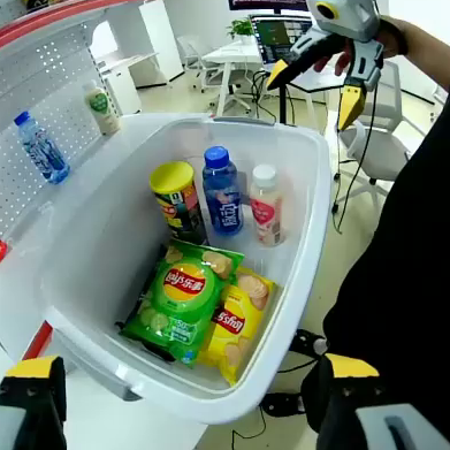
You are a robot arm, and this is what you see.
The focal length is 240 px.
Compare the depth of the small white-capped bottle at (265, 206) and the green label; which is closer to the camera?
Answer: small white-capped bottle
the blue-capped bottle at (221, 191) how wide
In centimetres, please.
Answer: 6
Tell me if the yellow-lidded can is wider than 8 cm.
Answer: no
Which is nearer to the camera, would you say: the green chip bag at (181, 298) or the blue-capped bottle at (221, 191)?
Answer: green chip bag
